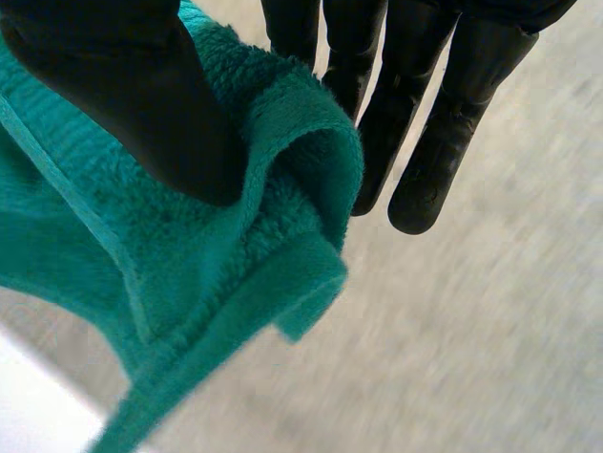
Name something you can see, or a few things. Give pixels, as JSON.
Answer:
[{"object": "towel", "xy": [236, 274]}]

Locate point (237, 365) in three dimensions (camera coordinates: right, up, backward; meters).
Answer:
(-0.097, -0.210, -0.568)

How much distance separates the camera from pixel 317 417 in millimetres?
550

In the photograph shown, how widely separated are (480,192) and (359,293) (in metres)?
0.235

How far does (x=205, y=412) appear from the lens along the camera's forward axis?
564mm

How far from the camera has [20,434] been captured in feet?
1.494

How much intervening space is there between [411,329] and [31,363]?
22.91 inches

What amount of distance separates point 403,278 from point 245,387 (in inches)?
11.27

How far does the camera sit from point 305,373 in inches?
21.99

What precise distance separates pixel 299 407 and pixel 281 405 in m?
0.026

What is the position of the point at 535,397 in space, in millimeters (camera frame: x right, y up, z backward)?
(326, -237, -523)

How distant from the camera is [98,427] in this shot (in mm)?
545

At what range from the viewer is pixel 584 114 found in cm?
54.9

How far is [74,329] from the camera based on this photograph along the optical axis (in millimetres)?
594

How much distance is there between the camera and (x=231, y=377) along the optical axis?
567 millimetres
